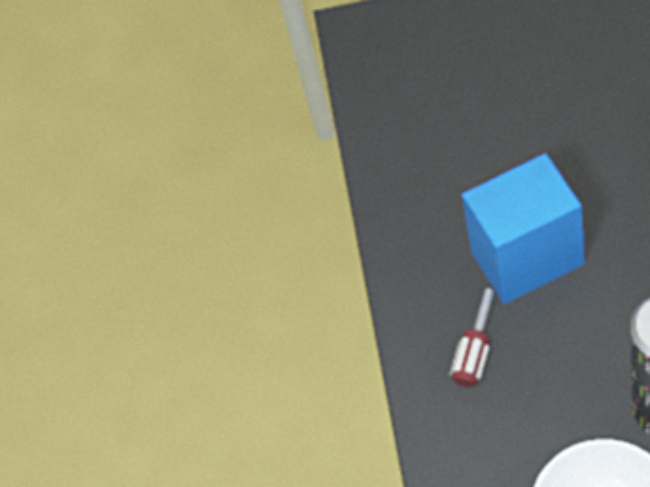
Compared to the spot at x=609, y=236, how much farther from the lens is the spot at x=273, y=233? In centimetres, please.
115
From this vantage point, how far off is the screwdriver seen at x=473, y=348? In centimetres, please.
139
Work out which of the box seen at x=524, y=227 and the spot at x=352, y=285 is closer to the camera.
box seen at x=524, y=227
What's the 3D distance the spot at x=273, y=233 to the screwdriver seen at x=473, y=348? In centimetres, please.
123
